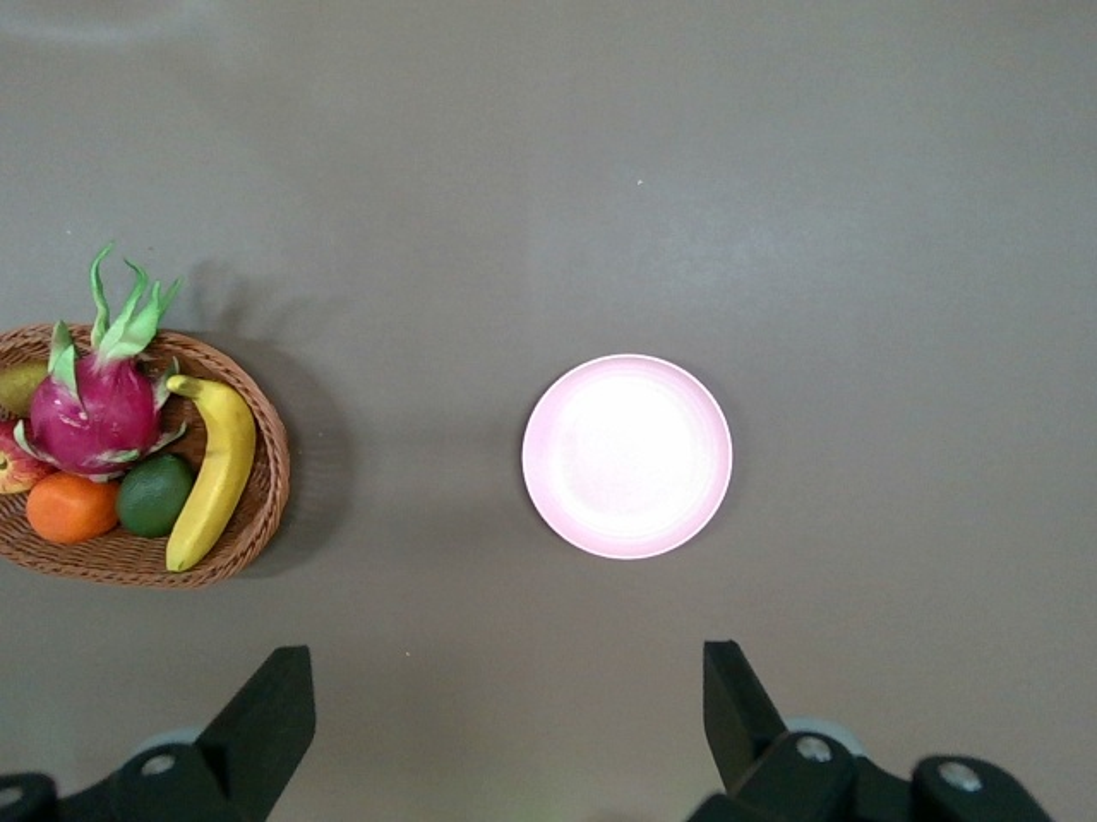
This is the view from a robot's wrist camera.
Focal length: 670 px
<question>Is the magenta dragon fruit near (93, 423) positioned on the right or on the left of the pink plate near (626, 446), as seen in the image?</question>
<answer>left</answer>
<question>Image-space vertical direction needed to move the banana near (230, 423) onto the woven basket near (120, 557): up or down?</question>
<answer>down</answer>
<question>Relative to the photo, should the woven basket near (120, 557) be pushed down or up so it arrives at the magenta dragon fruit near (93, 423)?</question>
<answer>up</answer>
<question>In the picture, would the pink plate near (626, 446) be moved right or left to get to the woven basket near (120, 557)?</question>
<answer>left</answer>
